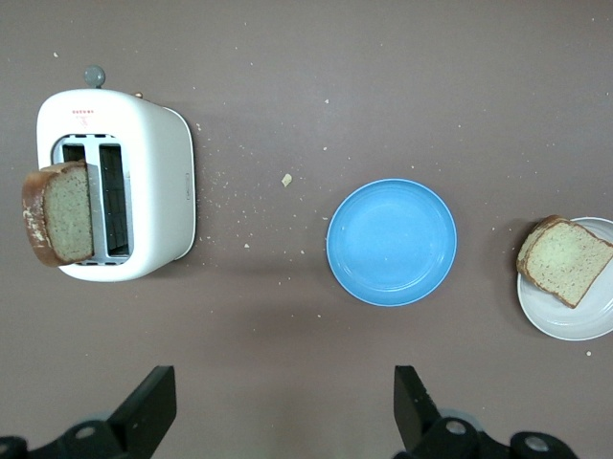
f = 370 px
Operator: Along a one-metre shelf, which could you line up fewer of, end to end: the blue plate @ (393, 238) or the slice @ (56, 190)?
1. the blue plate 2. the slice
Robot: 1. the blue plate
Operator: In normalised coordinates running from -1 at the right edge to +1 at the left edge, is the slice @ (56, 190)'s horizontal coordinate negative or positive?
1. positive 2. negative
Robot: 1. positive
Operator: Of two statements, 'the slice @ (56, 190) is left of the centre' and 'the slice @ (56, 190) is right of the centre', which is false, the first or the second?
1. the second 2. the first
Robot: 1. the second
